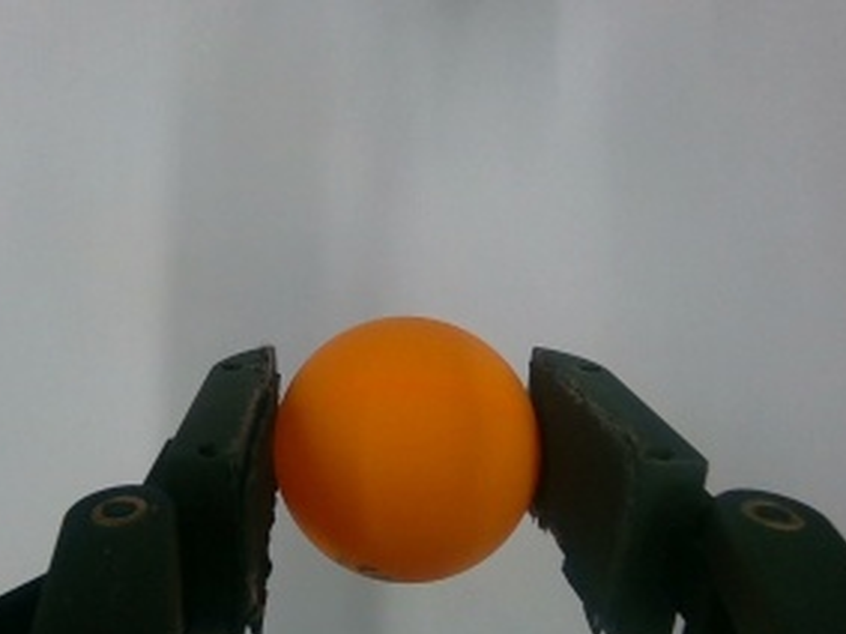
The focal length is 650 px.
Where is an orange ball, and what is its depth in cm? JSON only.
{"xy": [405, 444], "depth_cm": 7.7}
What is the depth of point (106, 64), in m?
0.318
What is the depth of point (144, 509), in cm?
6.2
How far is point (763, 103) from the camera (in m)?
0.243
